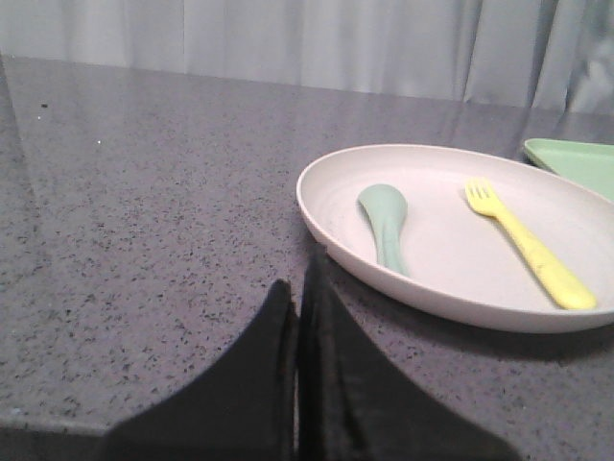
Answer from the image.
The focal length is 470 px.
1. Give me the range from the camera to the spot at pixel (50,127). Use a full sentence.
Looking through the camera, the spot at pixel (50,127) is about 18.2 inches away.
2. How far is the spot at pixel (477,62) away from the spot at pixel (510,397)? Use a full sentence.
A string stretched from the spot at pixel (477,62) to the spot at pixel (510,397) would measure 24.6 inches.
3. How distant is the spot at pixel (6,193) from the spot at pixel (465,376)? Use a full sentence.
The vector from the spot at pixel (465,376) to the spot at pixel (6,193) has a length of 12.4 inches.
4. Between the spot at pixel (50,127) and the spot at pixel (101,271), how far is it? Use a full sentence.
Measured in 3D, the distance from the spot at pixel (101,271) to the spot at pixel (50,127) is 10.7 inches.
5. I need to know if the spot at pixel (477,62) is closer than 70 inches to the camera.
yes
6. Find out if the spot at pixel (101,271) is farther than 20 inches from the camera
no
